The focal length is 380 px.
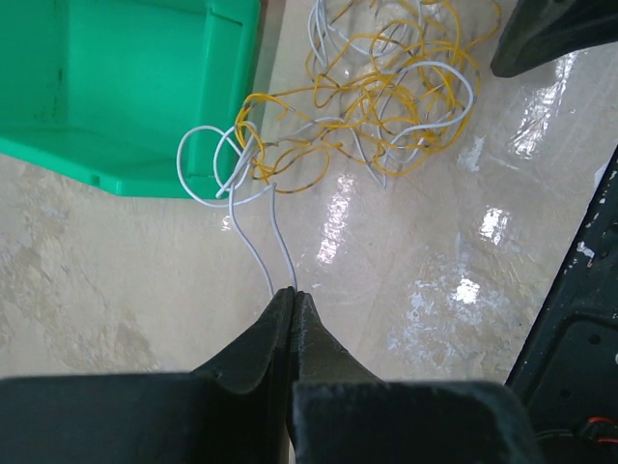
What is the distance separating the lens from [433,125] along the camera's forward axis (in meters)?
0.220

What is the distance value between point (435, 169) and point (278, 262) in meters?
0.128

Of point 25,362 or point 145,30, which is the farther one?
point 25,362

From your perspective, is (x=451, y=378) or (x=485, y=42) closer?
(x=485, y=42)

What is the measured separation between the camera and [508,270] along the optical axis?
23.3 cm

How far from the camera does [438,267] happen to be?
0.807 feet

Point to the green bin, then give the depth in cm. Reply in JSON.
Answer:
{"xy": [117, 87], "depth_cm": 28.1}

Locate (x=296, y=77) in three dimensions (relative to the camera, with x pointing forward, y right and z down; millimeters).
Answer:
(242, -12, -101)

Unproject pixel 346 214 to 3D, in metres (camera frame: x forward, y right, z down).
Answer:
(0.255, 0.021, -0.014)

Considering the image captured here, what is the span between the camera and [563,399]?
238 mm

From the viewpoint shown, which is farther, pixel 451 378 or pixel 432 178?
pixel 451 378

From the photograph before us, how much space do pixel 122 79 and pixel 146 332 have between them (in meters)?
0.212

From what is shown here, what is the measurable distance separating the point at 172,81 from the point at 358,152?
144 millimetres

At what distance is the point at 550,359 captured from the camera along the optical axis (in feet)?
0.775

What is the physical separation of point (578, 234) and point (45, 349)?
1.579 ft

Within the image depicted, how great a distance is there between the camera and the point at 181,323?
323 mm

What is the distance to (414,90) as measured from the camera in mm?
223

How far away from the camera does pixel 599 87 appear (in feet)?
0.643
